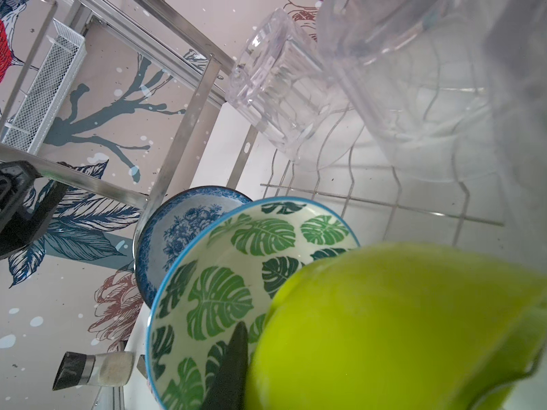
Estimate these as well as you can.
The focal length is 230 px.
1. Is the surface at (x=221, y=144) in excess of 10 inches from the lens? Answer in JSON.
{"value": true}
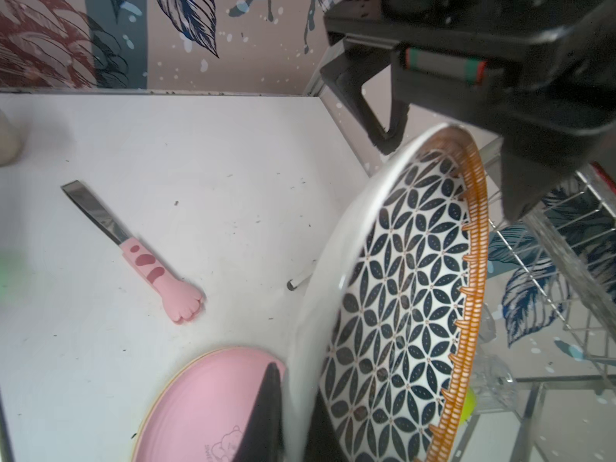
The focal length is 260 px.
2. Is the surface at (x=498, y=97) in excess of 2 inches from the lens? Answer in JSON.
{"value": true}
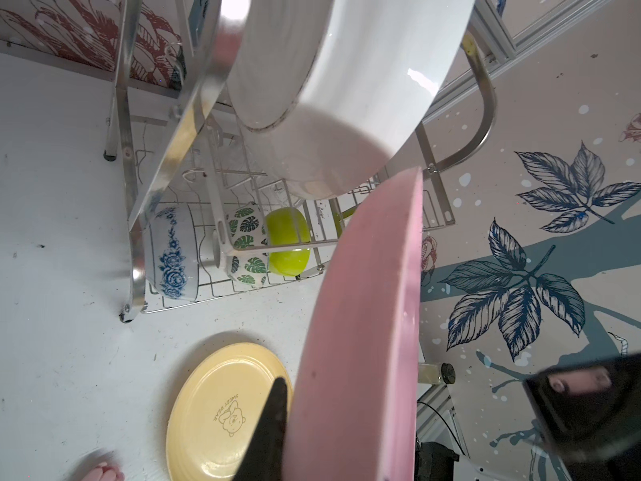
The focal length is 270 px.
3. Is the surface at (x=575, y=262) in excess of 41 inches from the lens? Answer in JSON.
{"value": false}
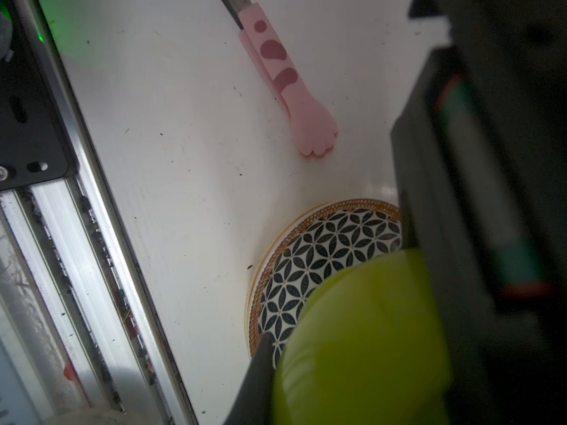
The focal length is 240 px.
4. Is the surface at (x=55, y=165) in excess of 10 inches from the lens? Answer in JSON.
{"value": false}
